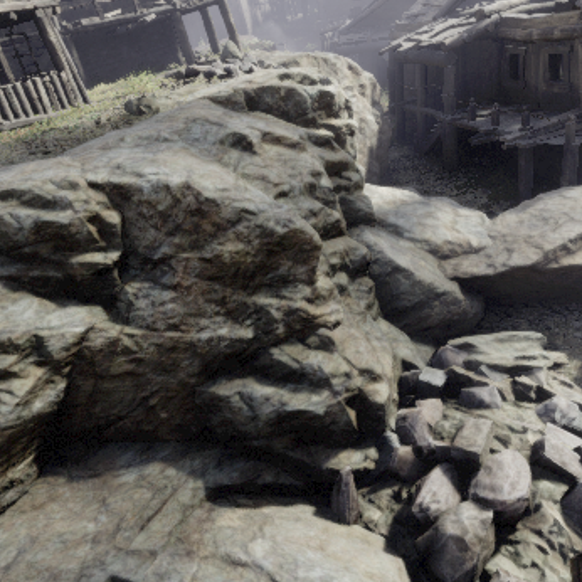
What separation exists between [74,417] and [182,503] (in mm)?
2152

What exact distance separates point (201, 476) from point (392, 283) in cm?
634

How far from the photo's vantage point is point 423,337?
42.2 feet

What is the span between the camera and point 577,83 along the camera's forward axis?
58.2ft

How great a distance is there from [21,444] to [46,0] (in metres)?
13.0

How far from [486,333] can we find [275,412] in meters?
6.87

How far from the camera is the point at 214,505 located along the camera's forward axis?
28.5 ft

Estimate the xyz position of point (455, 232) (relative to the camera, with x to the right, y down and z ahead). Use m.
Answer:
(4.37, -1.54, 14.27)

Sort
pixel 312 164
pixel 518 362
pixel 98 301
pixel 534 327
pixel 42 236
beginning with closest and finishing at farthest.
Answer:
pixel 42 236 < pixel 98 301 < pixel 518 362 < pixel 312 164 < pixel 534 327

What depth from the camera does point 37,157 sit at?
36.0 feet

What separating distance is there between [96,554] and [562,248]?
11601 mm

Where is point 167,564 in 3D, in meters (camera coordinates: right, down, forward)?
(-1.73, 3.84, 7.55)

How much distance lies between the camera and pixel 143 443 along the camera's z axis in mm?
9072

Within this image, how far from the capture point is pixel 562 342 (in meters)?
12.5

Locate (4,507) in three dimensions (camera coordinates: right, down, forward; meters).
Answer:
(-4.04, 3.05, 7.62)

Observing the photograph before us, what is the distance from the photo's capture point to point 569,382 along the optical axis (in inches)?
439

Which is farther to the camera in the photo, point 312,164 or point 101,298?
point 312,164

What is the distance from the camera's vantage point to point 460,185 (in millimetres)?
21002

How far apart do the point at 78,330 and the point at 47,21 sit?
11631 mm

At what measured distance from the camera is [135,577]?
24.2 feet

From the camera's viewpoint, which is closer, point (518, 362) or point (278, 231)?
point (278, 231)

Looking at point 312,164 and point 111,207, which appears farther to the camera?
point 312,164

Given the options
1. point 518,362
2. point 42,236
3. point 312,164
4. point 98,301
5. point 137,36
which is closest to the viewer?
point 42,236
